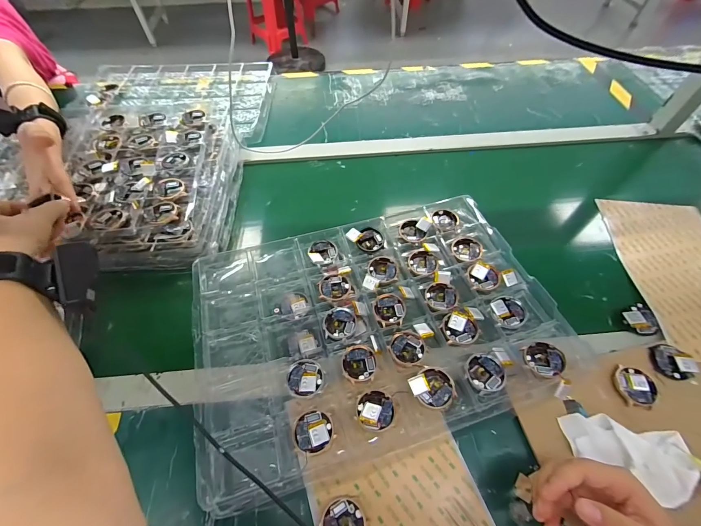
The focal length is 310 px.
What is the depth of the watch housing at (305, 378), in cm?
37.2
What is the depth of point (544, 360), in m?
0.363
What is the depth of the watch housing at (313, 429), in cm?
33.6
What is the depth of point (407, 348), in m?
0.387
